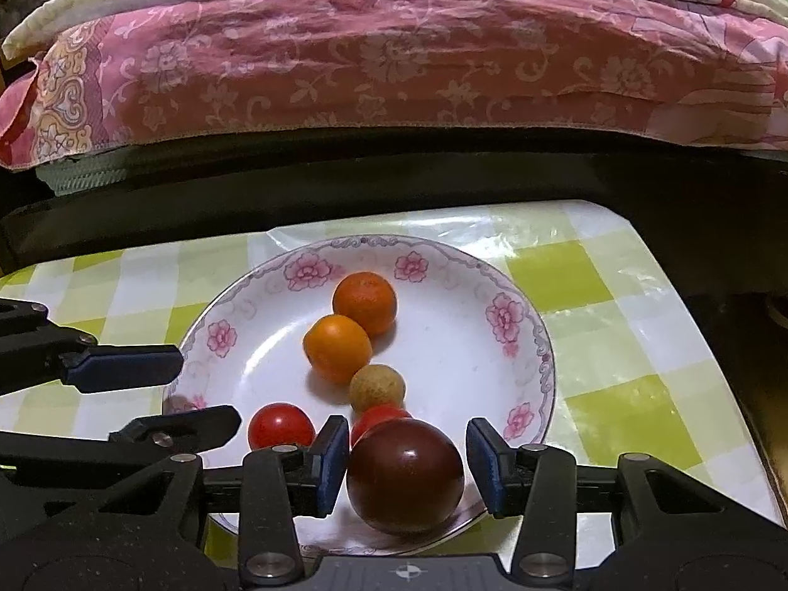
Now determine: the pink floral quilt at pixel (x=408, y=53) or the small tan round fruit at pixel (x=377, y=388), which is farther from the camera? pink floral quilt
So which is further, the green-and-white checked tablecloth at pixel (x=614, y=311) or the big dark plum-coloured fruit at pixel (x=405, y=476)? green-and-white checked tablecloth
Grasp planning: width of the deeper orange mandarin at pixel (x=363, y=302)? [inches] Just the number. 1.3
